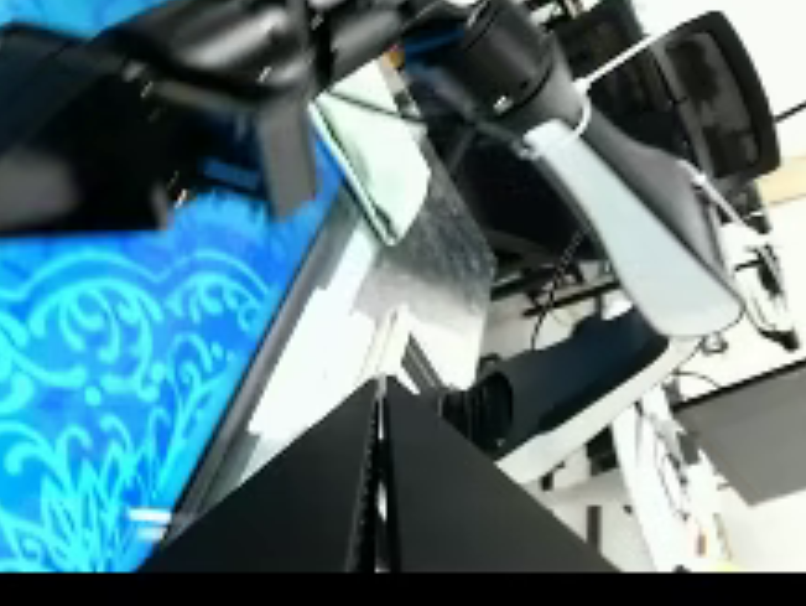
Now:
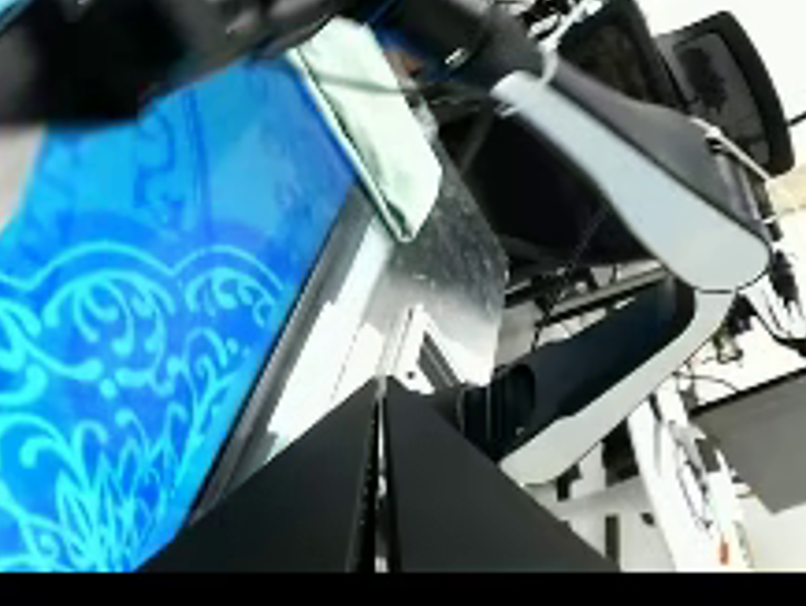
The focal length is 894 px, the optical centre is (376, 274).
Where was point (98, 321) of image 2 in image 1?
[83, 329]
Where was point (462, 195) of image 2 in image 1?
[451, 196]
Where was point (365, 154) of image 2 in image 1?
[354, 158]
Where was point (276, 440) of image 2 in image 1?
[258, 443]
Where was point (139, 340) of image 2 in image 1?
[124, 347]
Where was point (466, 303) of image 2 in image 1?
[450, 302]
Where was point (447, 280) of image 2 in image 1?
[433, 281]
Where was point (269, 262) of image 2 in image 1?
[254, 267]
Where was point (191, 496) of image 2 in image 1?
[173, 499]
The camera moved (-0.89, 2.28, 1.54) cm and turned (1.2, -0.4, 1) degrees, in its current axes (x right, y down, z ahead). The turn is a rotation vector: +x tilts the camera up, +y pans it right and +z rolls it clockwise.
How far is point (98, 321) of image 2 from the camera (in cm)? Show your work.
Match in image 1: (83, 329)
Lens distortion: small
With the camera's turn undone = (83, 329) rotated by (-1.2, 0.4, -1) degrees = (91, 353)
Parallax in y = 353 - 321 = 32 px
Pixels from centre = 353 - 274 = 79 px
Depth = (focal length * move down - pixels from centre * move ahead) / parallax = (894 * 2.28 - 79 * 1.54) / 32 = (2038.32 - 121.66) / 32 = 1916.66 / 32 = 59.9 cm
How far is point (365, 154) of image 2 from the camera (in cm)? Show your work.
Match in image 1: (354, 158)
Lens distortion: small
With the camera's turn undone = (354, 158) rotated by (-1.2, 0.4, -1) degrees = (358, 177)
Parallax in y = 177 - 154 = 23 px
Pixels from centre = 177 - 274 = -97 px
Depth = (focal length * move down - pixels from centre * move ahead) / parallax = (894 * 2.28 - (-97) * 1.54) / 23 = (2038.32 - (-149.38)) / 23 = 2187.7 / 23 = 95.1 cm
